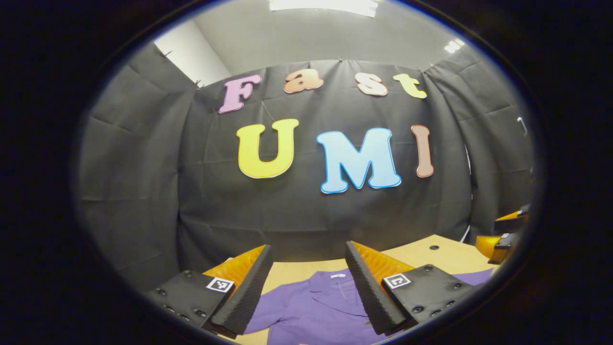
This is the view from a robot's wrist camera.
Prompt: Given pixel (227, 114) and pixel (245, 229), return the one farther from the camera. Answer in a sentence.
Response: That would be pixel (227, 114).

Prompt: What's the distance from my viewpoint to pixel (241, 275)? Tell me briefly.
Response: Somewhere near 80 mm.

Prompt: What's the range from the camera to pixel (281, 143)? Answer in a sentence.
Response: It's 814 mm away.

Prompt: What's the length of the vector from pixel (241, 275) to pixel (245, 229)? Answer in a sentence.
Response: I'd say 760 mm.

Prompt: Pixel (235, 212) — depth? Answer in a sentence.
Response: Pixel (235, 212) sits about 763 mm away.

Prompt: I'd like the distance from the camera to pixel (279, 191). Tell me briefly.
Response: About 754 mm from the camera.

